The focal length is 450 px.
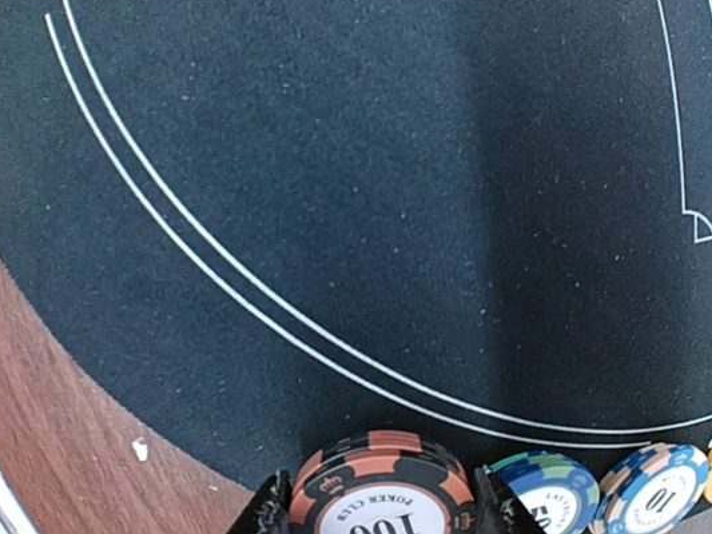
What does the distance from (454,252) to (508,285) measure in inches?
0.58

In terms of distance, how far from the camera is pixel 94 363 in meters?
0.100

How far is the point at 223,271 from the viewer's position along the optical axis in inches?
3.75

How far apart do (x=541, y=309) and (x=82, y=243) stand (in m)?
0.108

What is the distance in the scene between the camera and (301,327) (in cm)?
9.9

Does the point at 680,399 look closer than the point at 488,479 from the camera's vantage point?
No

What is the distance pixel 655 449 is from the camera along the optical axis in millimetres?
107

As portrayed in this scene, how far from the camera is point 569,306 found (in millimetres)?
99

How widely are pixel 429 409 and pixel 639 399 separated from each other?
62 mm

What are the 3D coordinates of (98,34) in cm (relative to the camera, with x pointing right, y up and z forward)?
(-5.9, 5.2, 8.2)

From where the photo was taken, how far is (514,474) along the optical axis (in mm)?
102

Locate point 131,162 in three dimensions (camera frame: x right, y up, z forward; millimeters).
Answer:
(-49, 22, 89)

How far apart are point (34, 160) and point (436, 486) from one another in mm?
114

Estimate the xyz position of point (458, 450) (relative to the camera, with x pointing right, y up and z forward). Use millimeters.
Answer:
(26, -47, 108)

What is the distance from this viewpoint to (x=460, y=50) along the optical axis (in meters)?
0.085

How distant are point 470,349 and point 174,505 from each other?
0.096 meters

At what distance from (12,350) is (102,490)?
0.050 meters

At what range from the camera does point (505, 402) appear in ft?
0.343

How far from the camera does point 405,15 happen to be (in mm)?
83

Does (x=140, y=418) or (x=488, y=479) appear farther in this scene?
(x=140, y=418)

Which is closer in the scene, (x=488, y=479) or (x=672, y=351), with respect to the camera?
(x=488, y=479)
